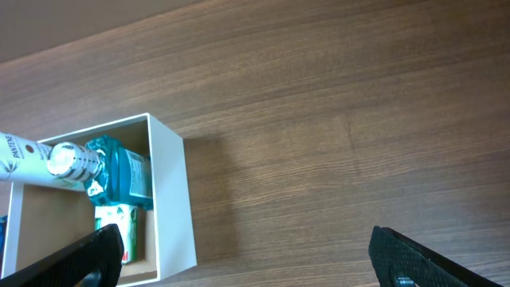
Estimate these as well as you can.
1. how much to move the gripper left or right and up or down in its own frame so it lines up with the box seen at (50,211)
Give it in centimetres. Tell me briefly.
It's 27.9cm to the left and 16.1cm down.
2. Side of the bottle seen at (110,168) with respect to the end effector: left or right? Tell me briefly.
Looks like left.
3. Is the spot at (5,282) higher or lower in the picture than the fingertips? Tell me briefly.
The spot at (5,282) is lower in the picture.
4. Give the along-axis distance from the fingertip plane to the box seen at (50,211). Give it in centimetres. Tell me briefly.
The box seen at (50,211): 20.7cm.
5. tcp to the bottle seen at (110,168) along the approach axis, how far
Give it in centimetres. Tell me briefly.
About 15.6cm along the axis.
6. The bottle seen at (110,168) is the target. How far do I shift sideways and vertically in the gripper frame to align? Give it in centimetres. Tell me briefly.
Go 14.7cm to the left and 6.2cm down.
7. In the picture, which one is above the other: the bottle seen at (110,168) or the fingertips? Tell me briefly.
The bottle seen at (110,168) appears above the fingertips in the picture.
